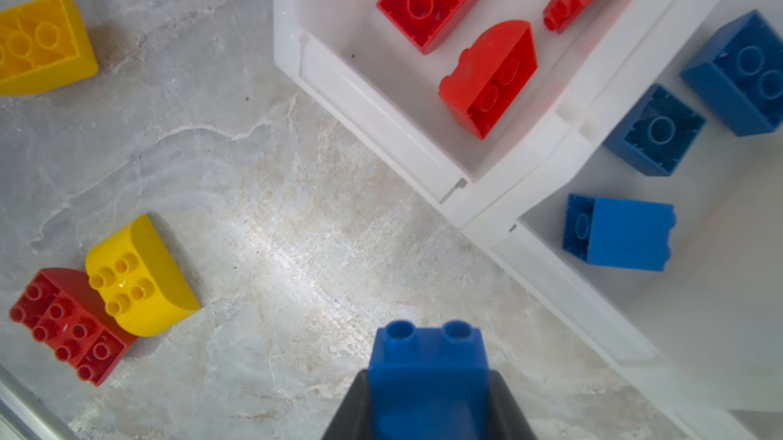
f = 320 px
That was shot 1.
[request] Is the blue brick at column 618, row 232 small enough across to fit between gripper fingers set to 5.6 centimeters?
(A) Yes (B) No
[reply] A
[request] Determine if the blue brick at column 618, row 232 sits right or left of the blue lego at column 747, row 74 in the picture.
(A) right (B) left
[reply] B
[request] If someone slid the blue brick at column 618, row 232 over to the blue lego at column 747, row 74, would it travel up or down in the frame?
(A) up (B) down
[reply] A
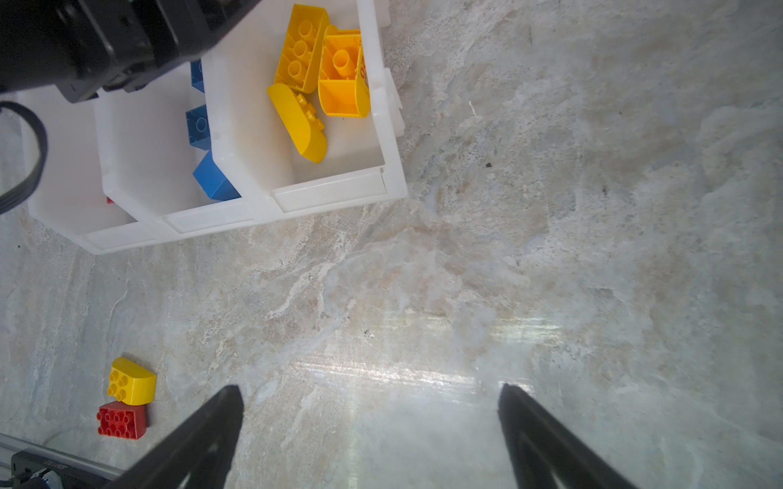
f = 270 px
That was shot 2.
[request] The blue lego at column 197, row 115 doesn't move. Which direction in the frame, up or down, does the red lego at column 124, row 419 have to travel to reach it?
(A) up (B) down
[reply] A
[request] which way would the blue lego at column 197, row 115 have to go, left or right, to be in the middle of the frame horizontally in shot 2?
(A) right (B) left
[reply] A
